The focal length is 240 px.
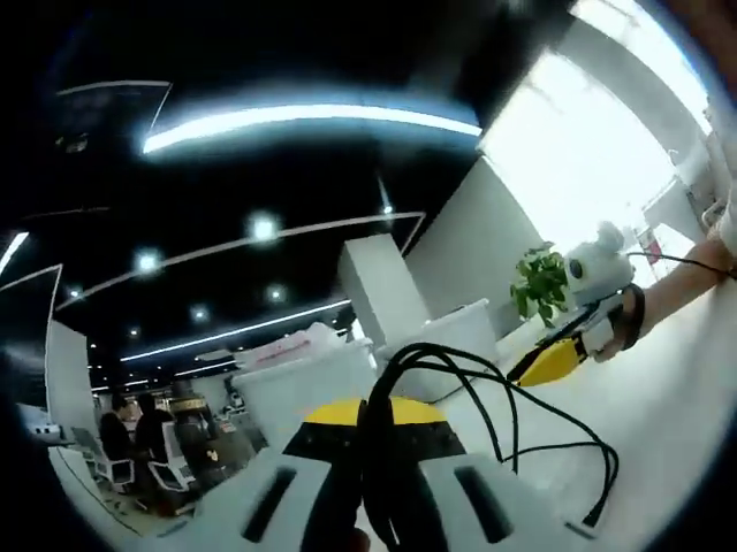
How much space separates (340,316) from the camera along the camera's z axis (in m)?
6.099

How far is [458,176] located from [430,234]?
1205 mm

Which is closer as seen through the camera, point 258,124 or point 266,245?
point 258,124

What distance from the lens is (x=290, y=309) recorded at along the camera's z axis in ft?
16.547

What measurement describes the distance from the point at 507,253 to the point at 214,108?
11.353ft

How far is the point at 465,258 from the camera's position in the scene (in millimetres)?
3410

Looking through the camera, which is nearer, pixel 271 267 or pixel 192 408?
pixel 192 408

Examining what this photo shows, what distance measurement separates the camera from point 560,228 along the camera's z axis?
78.29 inches

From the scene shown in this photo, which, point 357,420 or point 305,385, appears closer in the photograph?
point 357,420

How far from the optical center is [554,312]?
0.855 metres

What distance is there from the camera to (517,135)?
2.077m

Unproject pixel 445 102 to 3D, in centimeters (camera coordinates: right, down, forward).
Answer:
(74.0, -192.7, 204.4)

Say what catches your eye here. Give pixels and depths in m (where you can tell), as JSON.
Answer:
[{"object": "white desktop", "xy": [674, 426]}, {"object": "black data cable", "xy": [514, 415]}, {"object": "potted plant", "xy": [539, 282], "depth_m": 0.795}]

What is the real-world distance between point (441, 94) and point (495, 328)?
10.005 ft

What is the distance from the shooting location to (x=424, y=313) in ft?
10.462

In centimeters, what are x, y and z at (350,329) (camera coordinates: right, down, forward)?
(-68.3, 128.4, 622.2)

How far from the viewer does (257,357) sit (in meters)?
0.662

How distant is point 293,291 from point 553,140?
4.732 metres
